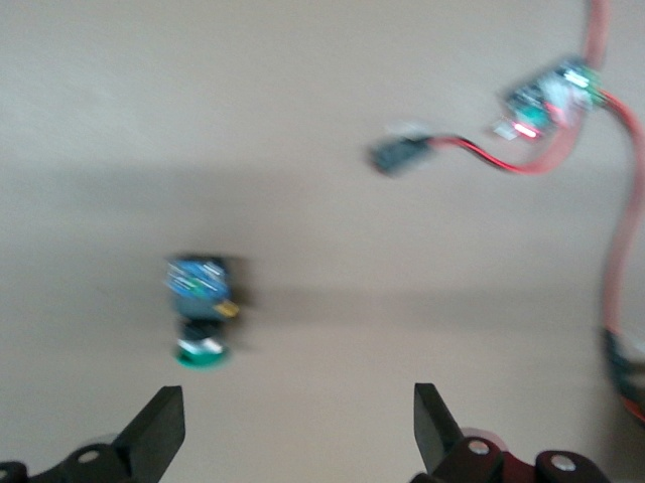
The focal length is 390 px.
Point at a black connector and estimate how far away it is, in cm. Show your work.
Pixel: (395, 155)
Edges: (375, 165), (430, 138)
Size in pixels = √((430 - 375)² + (165 - 138)²) = 61 px
Real size ≈ 4.1 cm
Depth = focal length · real size / size in pixels = 390 · 4.1 / 61 = 26.2 cm
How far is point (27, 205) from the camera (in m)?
0.279
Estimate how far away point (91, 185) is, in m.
0.275
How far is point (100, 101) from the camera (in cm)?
26.1
